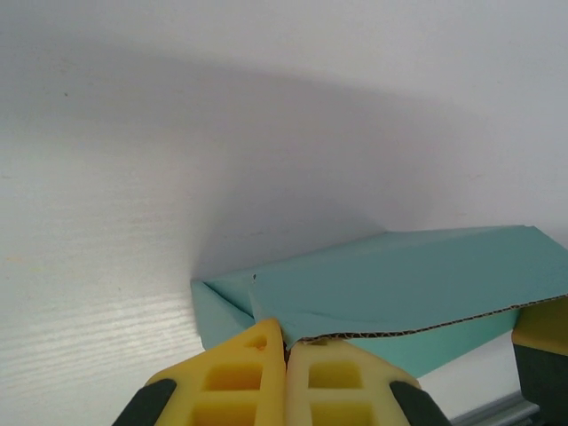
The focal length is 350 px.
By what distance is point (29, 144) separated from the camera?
0.505ft

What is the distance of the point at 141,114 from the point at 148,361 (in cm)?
13.6

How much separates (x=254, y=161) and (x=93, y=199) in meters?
0.087

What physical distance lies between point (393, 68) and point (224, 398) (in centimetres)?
23.5

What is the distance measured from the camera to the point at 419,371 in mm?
269

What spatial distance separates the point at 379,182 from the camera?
0.813ft

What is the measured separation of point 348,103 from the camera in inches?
8.83

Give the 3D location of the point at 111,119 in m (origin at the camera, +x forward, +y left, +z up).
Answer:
(0.166, 0.082, 0.045)

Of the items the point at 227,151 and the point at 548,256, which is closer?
the point at 548,256

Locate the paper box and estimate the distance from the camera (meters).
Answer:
(408, 280), 0.107 meters

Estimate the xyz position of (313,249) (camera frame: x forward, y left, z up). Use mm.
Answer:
(233, -22, -25)

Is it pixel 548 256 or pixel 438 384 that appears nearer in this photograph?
pixel 548 256

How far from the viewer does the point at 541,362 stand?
160mm

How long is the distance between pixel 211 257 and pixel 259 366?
0.136 meters

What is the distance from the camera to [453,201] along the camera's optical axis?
0.287 metres

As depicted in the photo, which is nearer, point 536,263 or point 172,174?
point 536,263

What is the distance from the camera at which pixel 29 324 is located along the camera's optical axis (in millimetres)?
166

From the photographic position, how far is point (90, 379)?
0.184m
